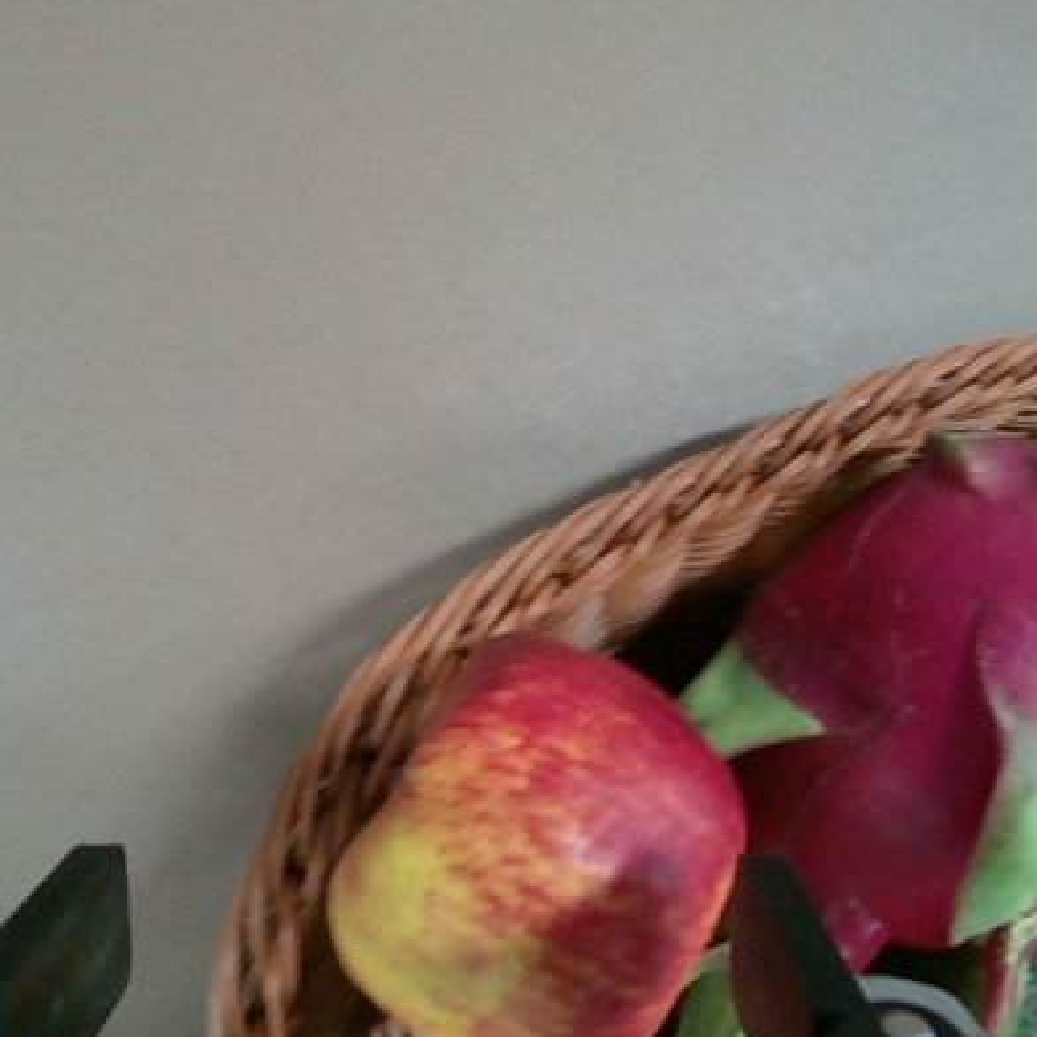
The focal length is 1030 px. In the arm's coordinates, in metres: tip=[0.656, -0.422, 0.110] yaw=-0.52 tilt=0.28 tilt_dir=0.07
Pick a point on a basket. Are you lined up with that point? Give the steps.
Basket: at (643, 574)
Going straight down, the gripper lands at: (431, 914)
Offset right in the image ≈ 0.062 m
Offset up in the image ≈ 0.055 m
Image right, in the arm's axes = (cos(yaw), sin(yaw)) = (cos(-0.52), sin(-0.52)) = (0.868, -0.497)
Image up, in the arm's axes = (-sin(yaw), cos(yaw)) = (0.497, 0.868)
Move = offset right * image right + offset up * image up = 0.062 * (0.868, -0.497) + 0.055 * (0.497, 0.868) = (0.081, 0.017) m
Target = tip + move = (0.656, -0.422) + (0.081, 0.017) = (0.737, -0.405) m
Length of the move = sqrt(0.081^2 + 0.017^2) = 0.083 m
Lined up (within 0.02 m)? 0.083 >= 0.02, so no
